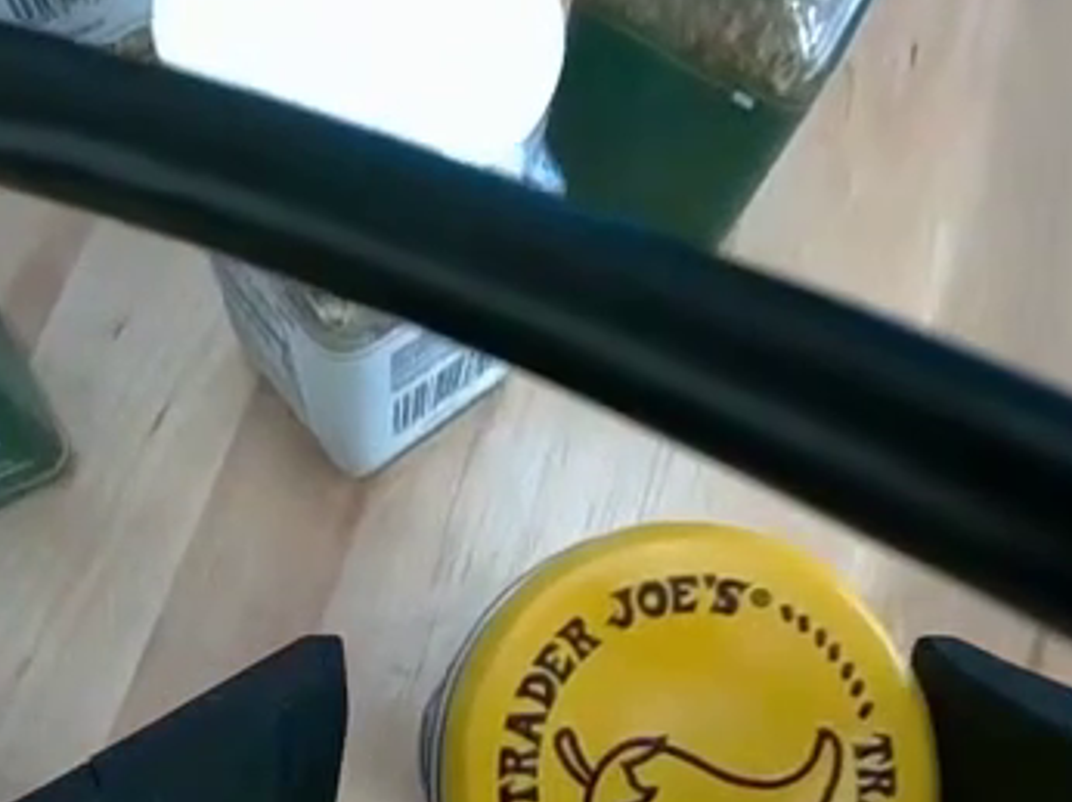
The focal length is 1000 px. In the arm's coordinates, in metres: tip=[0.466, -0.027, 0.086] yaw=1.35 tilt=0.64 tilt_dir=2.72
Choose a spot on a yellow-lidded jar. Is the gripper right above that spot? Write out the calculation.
Yellow-lidded jar: at (683, 757)
Going straight down, the gripper lands at: (632, 675)
Gap right in the picture ≈ 0.001 m
Gap up in the picture ≈ -0.009 m
Picture right, in the arm's axes = (cos(yaw), sin(yaw)) = (cos(1.35), sin(1.35)) = (0.219, 0.976)
Picture up, in the arm's axes = (-sin(yaw), cos(yaw)) = (-0.976, 0.219)
Move = gap right * picture right + gap up * picture up = 0.001 * (0.219, 0.976) + (-0.009) * (-0.976, 0.219) = (0.009, -0.001) m
Target = tip + move = (0.466, -0.027) + (0.009, -0.001) = (0.475, -0.028) m
Distance to move = sqrt(0.009^2 + (-0.001)^2) = 0.009 m
Lined up (within 0.02 m)? 0.009 < 0.02, so yes
